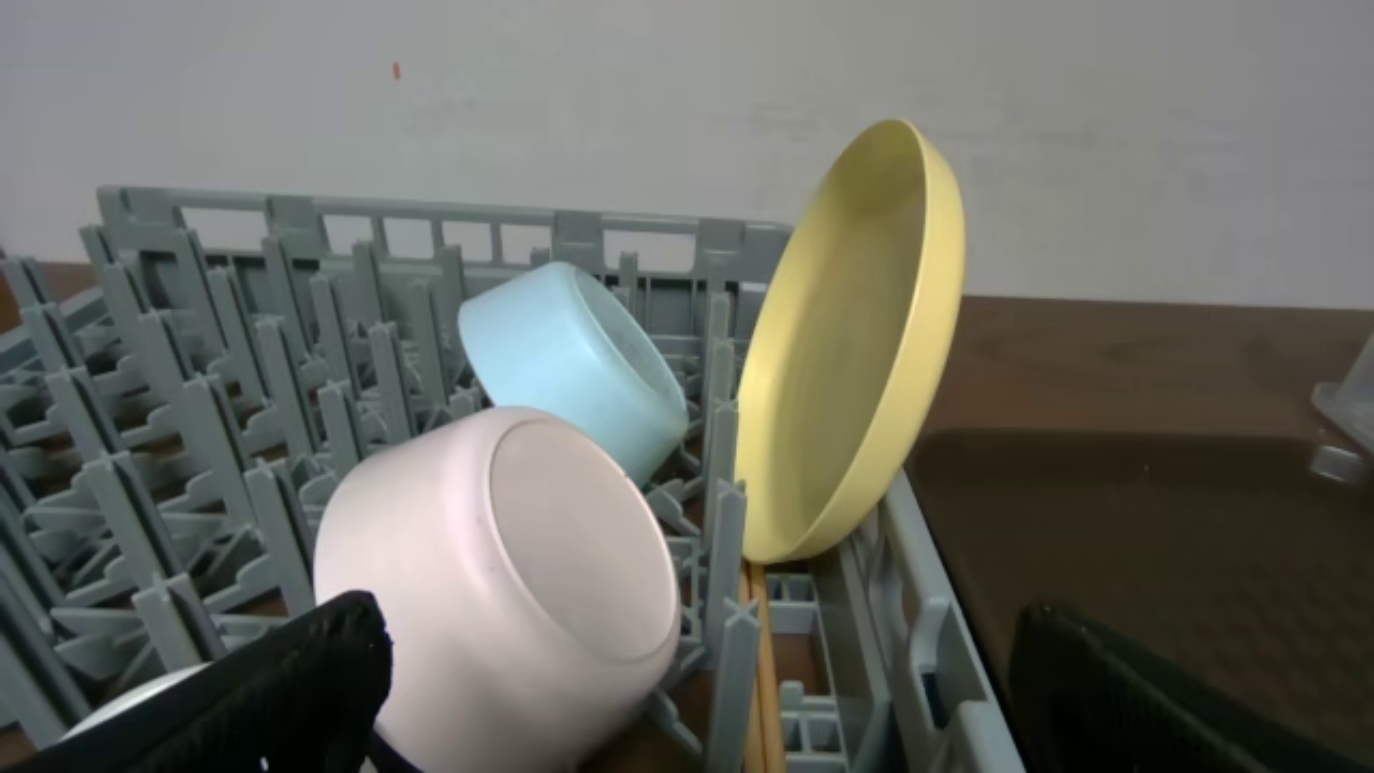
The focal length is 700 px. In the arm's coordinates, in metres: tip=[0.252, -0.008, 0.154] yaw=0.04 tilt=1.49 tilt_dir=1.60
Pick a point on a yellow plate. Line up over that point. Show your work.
Yellow plate: pixel (866, 288)
Going straight down, the gripper lands: below the image
Gap right in the image ≈ 0.080 m
Gap up in the image ≈ 0.222 m
Image right, in the arm's axes = (cos(yaw), sin(yaw)) = (cos(0.04), sin(0.04)) = (0.999, 0.040)
Image up, in the arm's axes = (-sin(yaw), cos(yaw)) = (-0.040, 0.999)
Move = gap right × image right + gap up × image up = 0.080 × (0.999, 0.040) + 0.222 × (-0.040, 0.999) = (0.071, 0.225) m
Target = tip + move = (0.252, -0.008) + (0.071, 0.225) = (0.323, 0.217) m
Distance to move = √(0.071² + 0.225²) = 0.236 m
Lined up before moving (within 0.02 m)? 0.236 ≥ 0.02, so no
